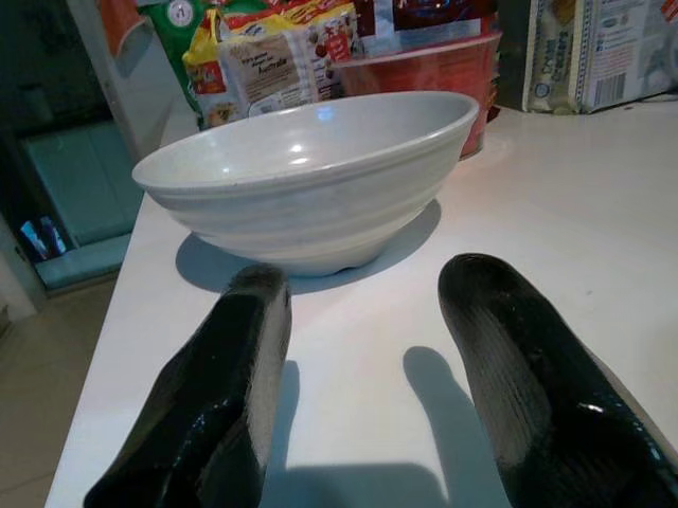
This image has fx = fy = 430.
1. Depth of the spot at column 343, row 324 minus depth of the spot at column 642, row 415? No need to be exact.
4in
2. Depth of the spot at column 251, row 113 minus depth of the spot at column 144, row 314? No need to be exact.
6in
3. Depth of the spot at column 575, row 75 minus depth of the spot at column 456, row 423? No need to be exact.
10in
4. Farther one, the bowl at column 306, row 175 or the spot at column 253, row 325?
The bowl at column 306, row 175
